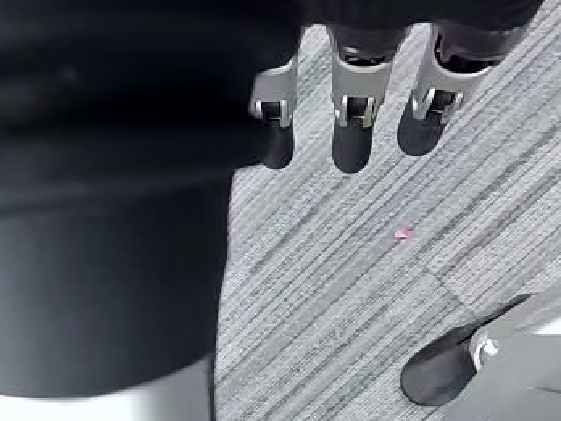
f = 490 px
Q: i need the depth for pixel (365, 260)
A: about 23.8 in
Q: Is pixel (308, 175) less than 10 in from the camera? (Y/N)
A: N
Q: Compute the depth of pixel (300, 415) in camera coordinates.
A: about 23.0 in
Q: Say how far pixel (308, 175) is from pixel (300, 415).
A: about 12.2 in
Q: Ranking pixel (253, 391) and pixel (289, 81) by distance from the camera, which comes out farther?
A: pixel (253, 391)
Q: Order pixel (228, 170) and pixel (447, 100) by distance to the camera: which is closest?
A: pixel (228, 170)
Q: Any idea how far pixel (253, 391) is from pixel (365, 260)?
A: about 8.8 in
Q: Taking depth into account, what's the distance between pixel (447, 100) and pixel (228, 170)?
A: about 5.1 in
